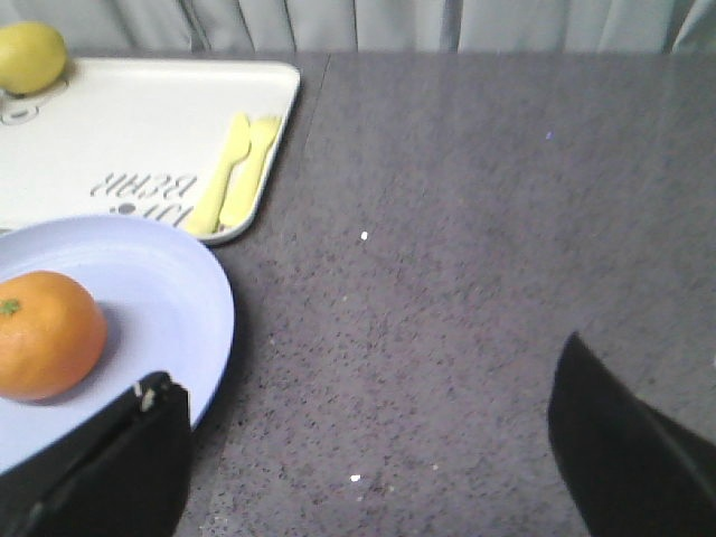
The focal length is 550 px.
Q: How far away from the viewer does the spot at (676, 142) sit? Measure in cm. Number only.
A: 47.0
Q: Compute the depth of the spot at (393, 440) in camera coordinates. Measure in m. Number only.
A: 0.302
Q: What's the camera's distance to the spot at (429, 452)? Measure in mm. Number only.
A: 297
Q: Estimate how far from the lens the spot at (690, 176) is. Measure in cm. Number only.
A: 44.0
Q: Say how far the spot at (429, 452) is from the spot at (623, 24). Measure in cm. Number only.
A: 49.3
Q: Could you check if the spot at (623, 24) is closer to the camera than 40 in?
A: yes
